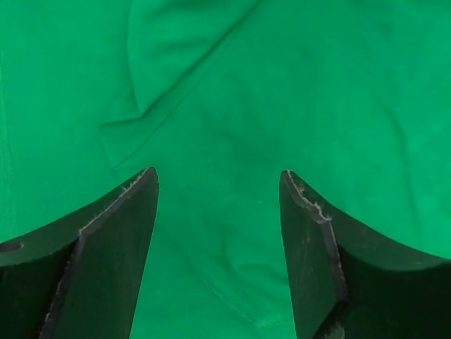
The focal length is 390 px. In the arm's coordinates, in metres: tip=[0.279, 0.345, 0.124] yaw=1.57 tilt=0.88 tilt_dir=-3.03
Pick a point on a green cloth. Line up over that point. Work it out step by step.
Green cloth: pixel (221, 41)
Going straight down, the gripper lands at: (246, 160)
Error right in the image ≈ -0.016 m
Error up in the image ≈ 0.076 m
Image right, in the arm's axes = (cos(yaw), sin(yaw)) = (cos(1.57), sin(1.57)) = (0.001, 1.000)
Image up, in the arm's axes = (-sin(yaw), cos(yaw)) = (-1.000, 0.001)
Move = error right × image right + error up × image up = -0.016 × (0.001, 1.000) + 0.076 × (-1.000, 0.001) = (-0.076, -0.016) m
Goal = tip + move = (0.279, 0.345) + (-0.076, -0.016) = (0.203, 0.329) m
Distance to move = √((-0.076)² + (-0.016)²) = 0.078 m
Lined up to begin with (within 0.02 m)? 0.078 ≥ 0.02, so no
